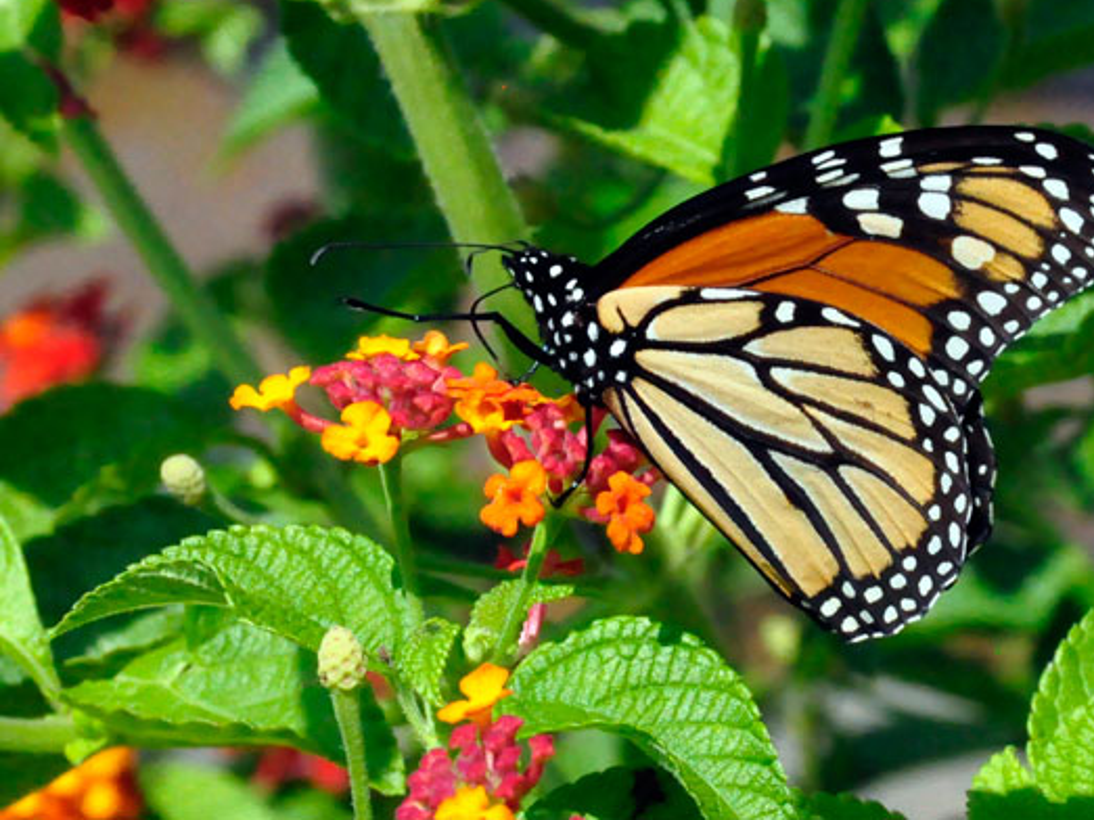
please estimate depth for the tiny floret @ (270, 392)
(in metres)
0.265 m
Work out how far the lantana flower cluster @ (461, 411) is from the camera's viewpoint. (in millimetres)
256 mm
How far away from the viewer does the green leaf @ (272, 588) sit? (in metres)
0.242 m
